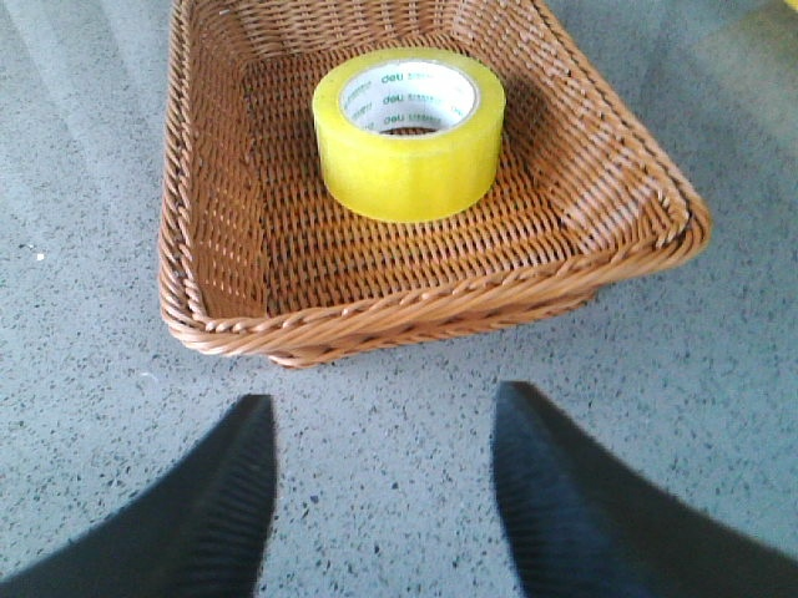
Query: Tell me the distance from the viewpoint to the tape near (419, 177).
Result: About 325 mm from the camera.
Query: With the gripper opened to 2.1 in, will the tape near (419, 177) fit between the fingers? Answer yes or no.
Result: no
